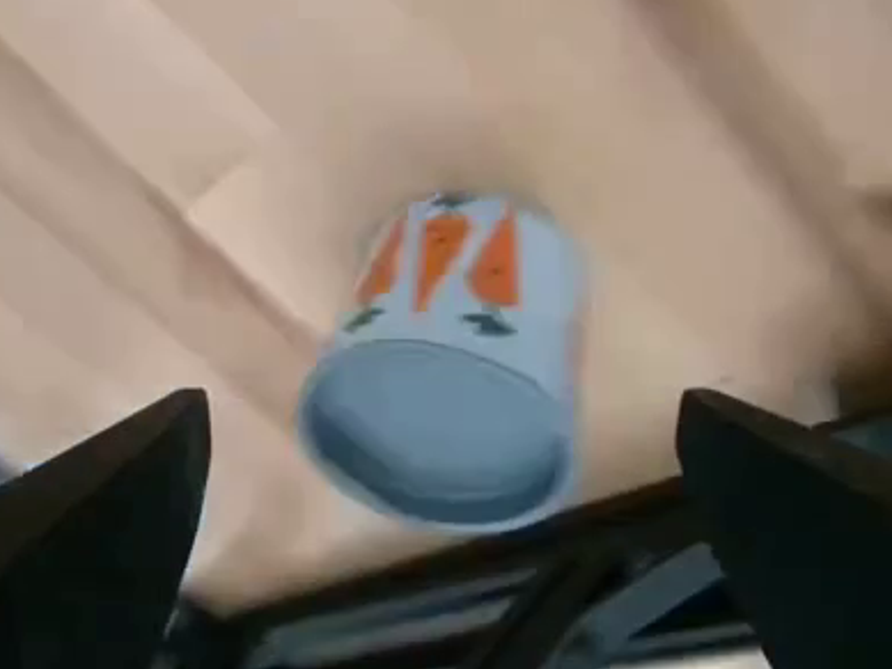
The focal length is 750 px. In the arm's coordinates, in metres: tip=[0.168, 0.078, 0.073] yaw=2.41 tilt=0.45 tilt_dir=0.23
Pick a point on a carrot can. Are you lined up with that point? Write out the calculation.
Carrot can: at (439, 408)
Where the gripper would land: (532, 128)
Offset right in the image ≈ -0.009 m
Offset up in the image ≈ -0.043 m
Image right, in the arm's axes = (cos(yaw), sin(yaw)) = (cos(2.41), sin(2.41)) = (-0.744, 0.668)
Image up, in the arm's axes = (-sin(yaw), cos(yaw)) = (-0.668, -0.744)
Move = offset right × image right + offset up × image up = -0.009 × (-0.744, 0.668) + (-0.043) × (-0.668, -0.744) = (0.035, 0.026) m
Goal = tip + move = (0.168, 0.078) + (0.035, 0.026) = (0.203, 0.104) m
Distance to move = √(0.035² + 0.026²) = 0.044 m
Lined up (within 0.02 m)? 0.044 ≥ 0.02, so no
